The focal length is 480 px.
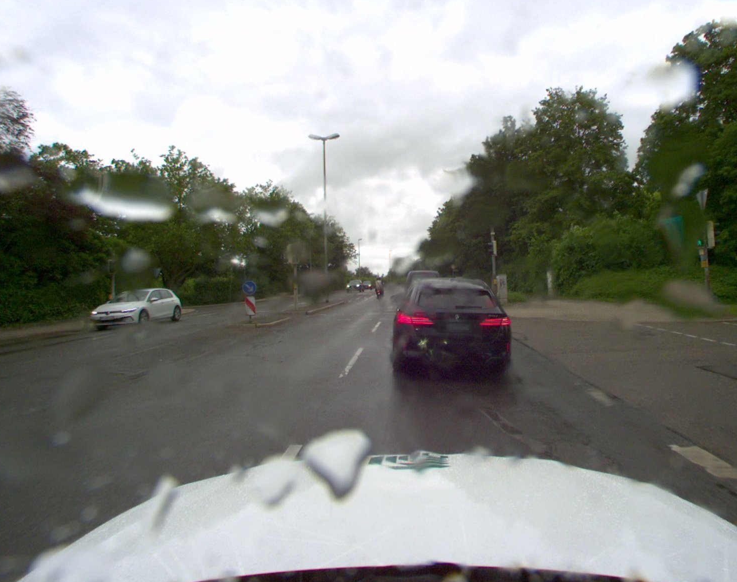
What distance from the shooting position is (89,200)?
46876mm

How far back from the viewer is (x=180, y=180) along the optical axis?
4644 cm

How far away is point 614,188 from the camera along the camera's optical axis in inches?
1215

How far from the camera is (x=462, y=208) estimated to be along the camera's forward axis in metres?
45.0

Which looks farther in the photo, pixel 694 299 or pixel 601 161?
pixel 601 161

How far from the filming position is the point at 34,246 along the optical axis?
19.5 m

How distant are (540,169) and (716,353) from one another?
27187 millimetres

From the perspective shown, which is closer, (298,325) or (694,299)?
(298,325)

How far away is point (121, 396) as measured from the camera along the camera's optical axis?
6.64m

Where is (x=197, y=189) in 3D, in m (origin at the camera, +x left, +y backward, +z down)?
(16.08, -47.37, -9.73)

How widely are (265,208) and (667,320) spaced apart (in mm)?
46838

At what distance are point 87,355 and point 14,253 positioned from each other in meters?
10.8

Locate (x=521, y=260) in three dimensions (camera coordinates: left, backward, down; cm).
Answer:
(-1128, -3448, -225)

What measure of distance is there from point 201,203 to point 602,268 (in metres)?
35.1

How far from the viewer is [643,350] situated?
30.0 ft

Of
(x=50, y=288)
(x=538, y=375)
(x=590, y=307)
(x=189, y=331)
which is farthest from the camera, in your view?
(x=50, y=288)

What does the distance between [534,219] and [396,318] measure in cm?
2870

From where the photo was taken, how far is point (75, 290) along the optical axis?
21.7m

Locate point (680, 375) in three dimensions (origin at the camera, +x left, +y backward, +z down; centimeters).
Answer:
(-459, -684, 123)

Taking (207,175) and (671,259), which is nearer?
(671,259)

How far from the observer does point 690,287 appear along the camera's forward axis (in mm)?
19723

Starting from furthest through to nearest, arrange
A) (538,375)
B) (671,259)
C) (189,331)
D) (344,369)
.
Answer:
(671,259)
(189,331)
(344,369)
(538,375)

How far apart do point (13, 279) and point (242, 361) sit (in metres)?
9.86
